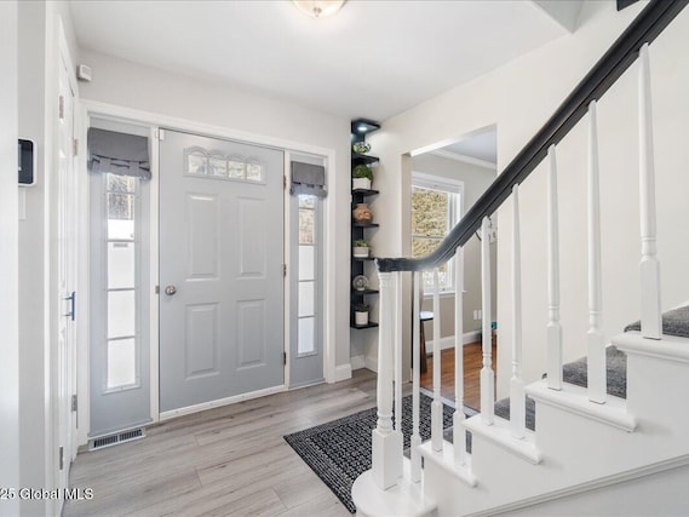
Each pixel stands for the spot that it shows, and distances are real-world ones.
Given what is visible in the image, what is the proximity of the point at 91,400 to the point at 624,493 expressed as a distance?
9.29 ft

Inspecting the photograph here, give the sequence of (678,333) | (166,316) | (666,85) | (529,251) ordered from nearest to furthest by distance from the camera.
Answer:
(678,333) → (666,85) → (529,251) → (166,316)

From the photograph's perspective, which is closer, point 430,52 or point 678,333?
point 678,333

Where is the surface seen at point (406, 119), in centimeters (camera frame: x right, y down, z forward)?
(59, -133, 317)

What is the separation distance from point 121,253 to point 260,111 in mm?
1574

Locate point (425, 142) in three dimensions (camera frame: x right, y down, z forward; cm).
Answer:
(73, -104, 297)

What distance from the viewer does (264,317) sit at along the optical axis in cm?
297

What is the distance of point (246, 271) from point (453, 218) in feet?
9.97

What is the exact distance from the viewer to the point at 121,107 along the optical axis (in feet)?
7.81

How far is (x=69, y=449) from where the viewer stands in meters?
1.94

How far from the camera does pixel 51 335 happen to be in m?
1.40

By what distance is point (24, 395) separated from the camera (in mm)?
1194

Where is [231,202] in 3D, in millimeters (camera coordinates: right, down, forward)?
(-924, -460, 2799)

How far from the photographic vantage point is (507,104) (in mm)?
2340

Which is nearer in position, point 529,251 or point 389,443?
point 389,443

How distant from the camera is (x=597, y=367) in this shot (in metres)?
0.87

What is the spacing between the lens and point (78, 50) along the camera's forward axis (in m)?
2.24

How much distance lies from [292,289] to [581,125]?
8.10 feet

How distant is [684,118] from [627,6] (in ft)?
2.35

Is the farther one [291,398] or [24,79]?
[291,398]

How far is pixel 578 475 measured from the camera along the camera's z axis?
2.93ft

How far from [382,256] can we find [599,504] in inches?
101

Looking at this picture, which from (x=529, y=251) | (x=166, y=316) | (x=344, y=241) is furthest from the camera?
(x=344, y=241)
